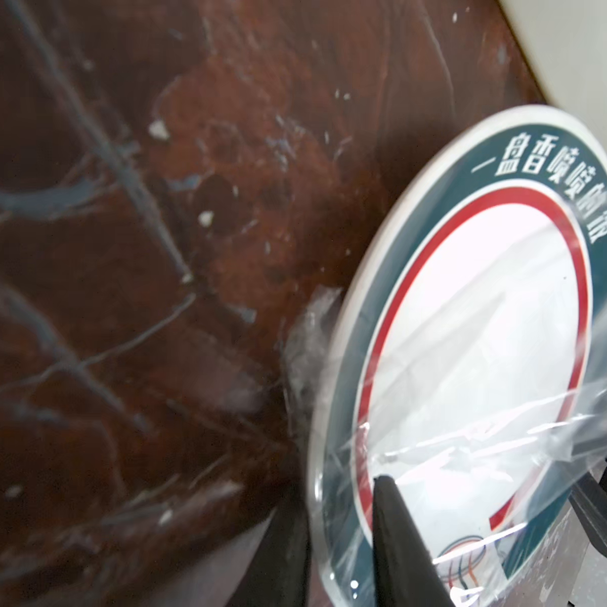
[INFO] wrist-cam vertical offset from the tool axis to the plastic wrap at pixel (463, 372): 0.9 centimeters up
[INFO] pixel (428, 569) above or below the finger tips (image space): Below
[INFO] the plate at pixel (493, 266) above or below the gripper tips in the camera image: Above
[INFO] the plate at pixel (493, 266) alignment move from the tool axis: 5.5 centimeters right / 4.3 centimeters up
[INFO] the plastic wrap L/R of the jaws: Right
